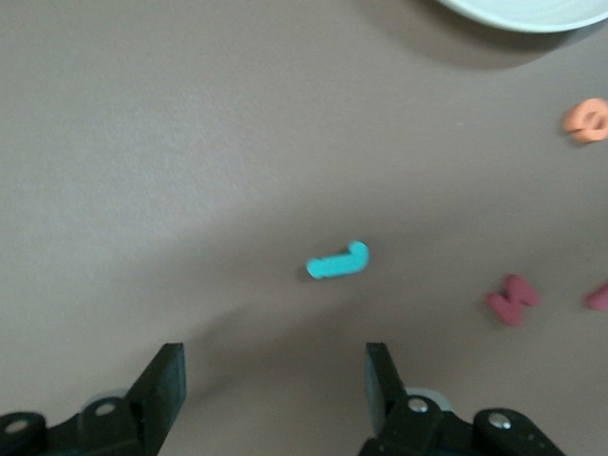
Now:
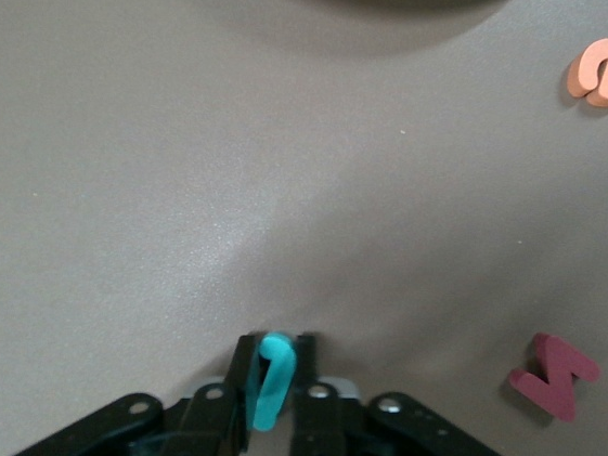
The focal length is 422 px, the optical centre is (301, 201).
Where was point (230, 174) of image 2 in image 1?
[339, 121]
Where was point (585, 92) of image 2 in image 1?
[574, 130]
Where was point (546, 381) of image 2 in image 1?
[508, 302]
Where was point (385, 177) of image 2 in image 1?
[441, 151]
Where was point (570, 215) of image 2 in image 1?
[545, 205]
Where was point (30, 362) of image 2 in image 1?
[168, 221]
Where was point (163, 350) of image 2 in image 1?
[268, 233]
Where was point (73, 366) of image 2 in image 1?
[200, 231]
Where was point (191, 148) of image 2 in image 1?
[315, 95]
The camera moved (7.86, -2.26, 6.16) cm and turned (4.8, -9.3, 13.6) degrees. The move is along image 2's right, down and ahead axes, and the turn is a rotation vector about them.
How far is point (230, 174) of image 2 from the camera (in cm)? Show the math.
In image 1: (339, 121)
Lens distortion: small
With the camera's turn undone = (339, 121) rotated by (-4.8, 9.3, -13.6) degrees = (392, 140)
Disparity in x = 392 − 230 = 162 px
Pixels from centre = 392 − 301 = 91 px
Depth = (focal length × move right − pixels from centre × move ahead) ÷ disparity = (422 × 7.86 − 91 × 6.16) ÷ 162 = (3316.92 − 560.56) ÷ 162 = 2756.36 ÷ 162 = 17.0 cm
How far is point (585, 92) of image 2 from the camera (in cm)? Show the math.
In image 1: (574, 130)
Lens distortion: small
With the camera's turn undone = (574, 130) rotated by (-4.8, 9.3, -13.6) degrees = (652, 82)
Disparity in x = 652 − 585 = 67 px
Pixels from centre = 652 − 301 = 351 px
Depth = (focal length × move right − pixels from centre × move ahead) ÷ disparity = (422 × 7.86 − 351 × 6.16) ÷ 67 = (3316.92 − 2162.16) ÷ 67 = 1154.76 ÷ 67 = 17.2 cm
